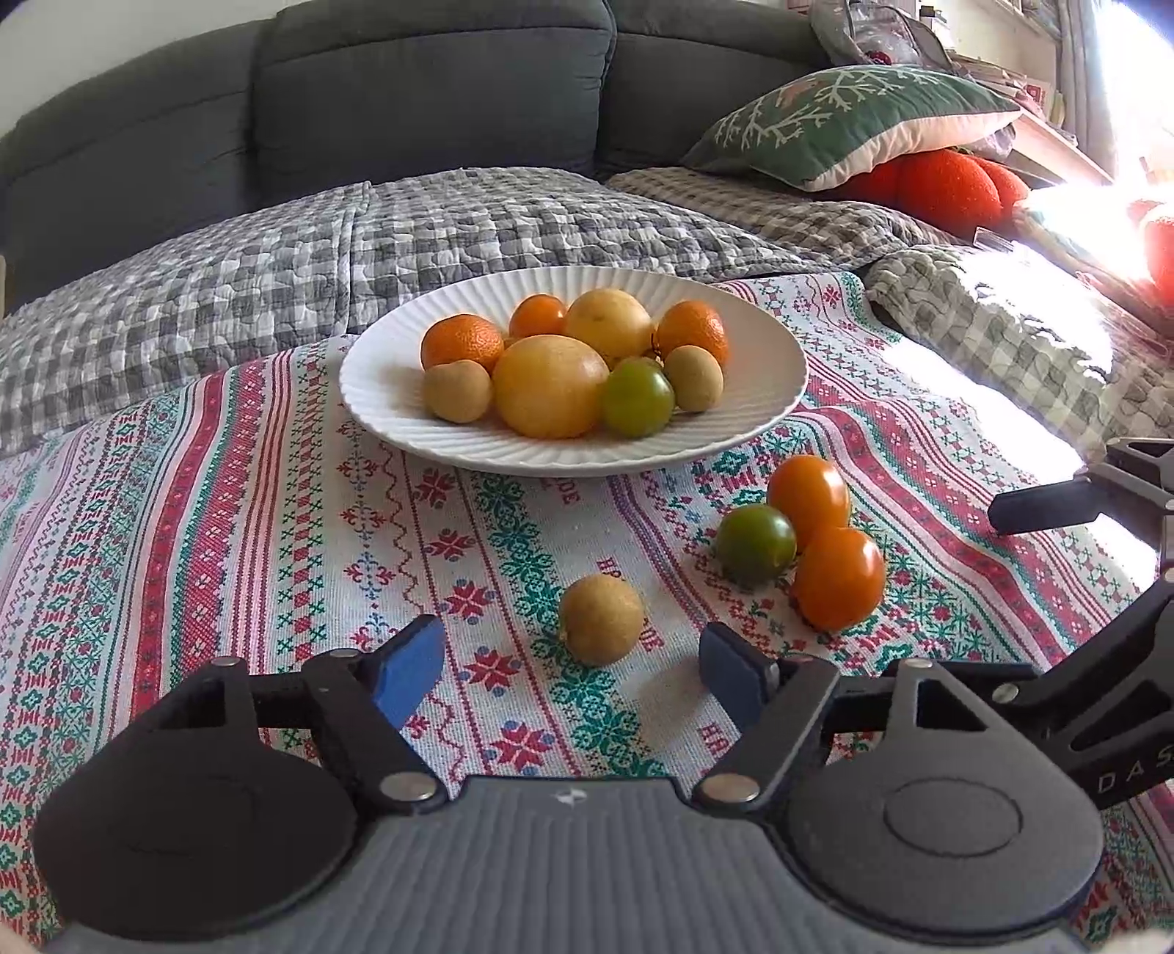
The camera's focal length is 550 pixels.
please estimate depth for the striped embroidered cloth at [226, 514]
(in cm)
Approx. 20 cm.
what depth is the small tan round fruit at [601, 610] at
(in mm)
Approx. 150 mm.
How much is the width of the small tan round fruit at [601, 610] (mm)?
Approx. 24 mm.
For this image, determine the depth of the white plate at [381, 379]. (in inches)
Approx. 9 in.
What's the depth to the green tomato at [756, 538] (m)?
Approx. 0.17 m.
